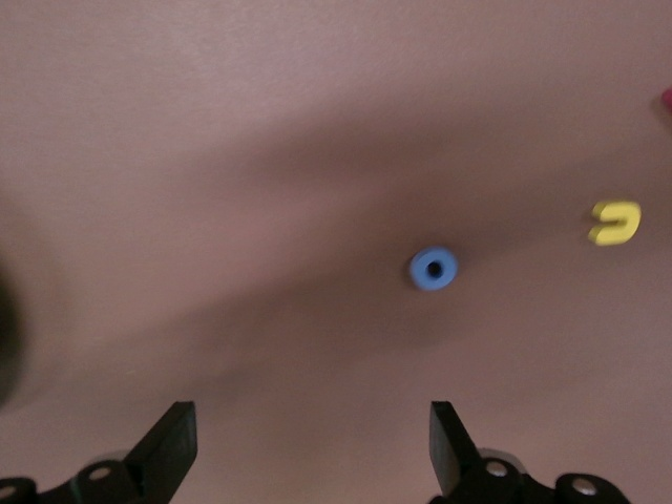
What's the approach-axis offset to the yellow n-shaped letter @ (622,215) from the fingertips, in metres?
Estimated 0.072 m.

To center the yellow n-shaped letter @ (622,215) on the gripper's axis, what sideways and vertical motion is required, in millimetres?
It's 170 mm to the right and 79 mm up in the gripper's frame.

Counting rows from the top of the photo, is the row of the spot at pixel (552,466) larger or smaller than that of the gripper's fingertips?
The row number is larger for the spot at pixel (552,466).

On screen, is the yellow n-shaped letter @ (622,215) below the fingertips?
No.

